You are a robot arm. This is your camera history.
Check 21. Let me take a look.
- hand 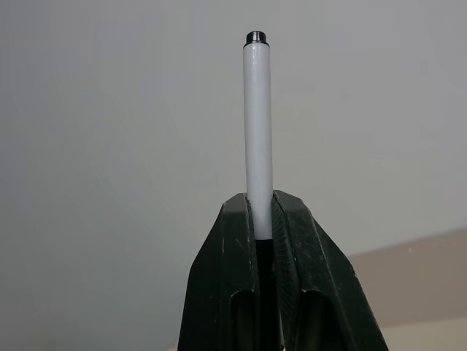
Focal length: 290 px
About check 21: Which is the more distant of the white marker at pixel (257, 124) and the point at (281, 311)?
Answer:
the white marker at pixel (257, 124)
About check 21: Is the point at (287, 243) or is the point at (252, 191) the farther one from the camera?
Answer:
the point at (252, 191)
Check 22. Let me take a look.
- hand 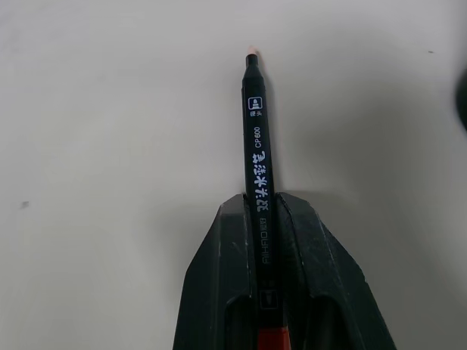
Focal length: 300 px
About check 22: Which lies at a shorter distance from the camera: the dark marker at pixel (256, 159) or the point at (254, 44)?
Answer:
the dark marker at pixel (256, 159)
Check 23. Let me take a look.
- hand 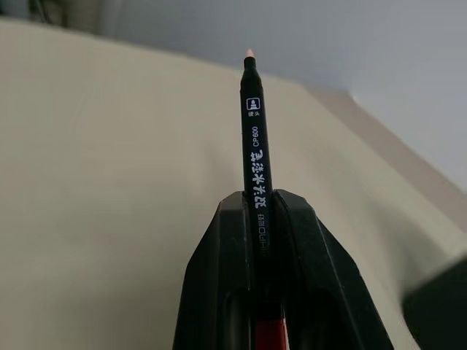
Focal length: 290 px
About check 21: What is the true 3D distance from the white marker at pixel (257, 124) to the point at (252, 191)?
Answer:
approximately 2.2 centimetres
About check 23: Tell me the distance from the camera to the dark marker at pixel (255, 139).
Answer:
approximately 9.6 centimetres
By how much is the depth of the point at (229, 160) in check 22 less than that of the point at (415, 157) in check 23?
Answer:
45.9 centimetres
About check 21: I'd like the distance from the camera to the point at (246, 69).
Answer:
approximately 9.3 centimetres
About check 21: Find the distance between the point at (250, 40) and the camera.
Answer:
approximately 9.0 centimetres
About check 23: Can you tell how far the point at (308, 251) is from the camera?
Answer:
approximately 6.3 centimetres
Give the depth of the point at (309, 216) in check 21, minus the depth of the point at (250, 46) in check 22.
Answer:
-4.5 centimetres
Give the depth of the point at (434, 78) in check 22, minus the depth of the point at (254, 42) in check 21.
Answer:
2.1 centimetres
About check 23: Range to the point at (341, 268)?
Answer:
approximately 6.1 centimetres
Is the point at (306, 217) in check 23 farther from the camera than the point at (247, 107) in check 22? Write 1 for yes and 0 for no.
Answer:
0
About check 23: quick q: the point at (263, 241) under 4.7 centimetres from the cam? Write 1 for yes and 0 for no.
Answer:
0
